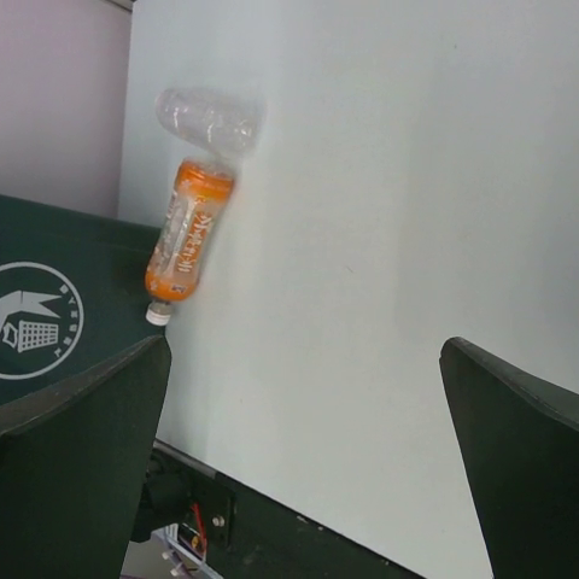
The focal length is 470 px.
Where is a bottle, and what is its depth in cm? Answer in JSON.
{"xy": [204, 181], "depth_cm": 54.3}
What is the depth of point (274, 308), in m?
0.52
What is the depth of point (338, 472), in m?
0.46
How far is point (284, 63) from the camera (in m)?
0.53
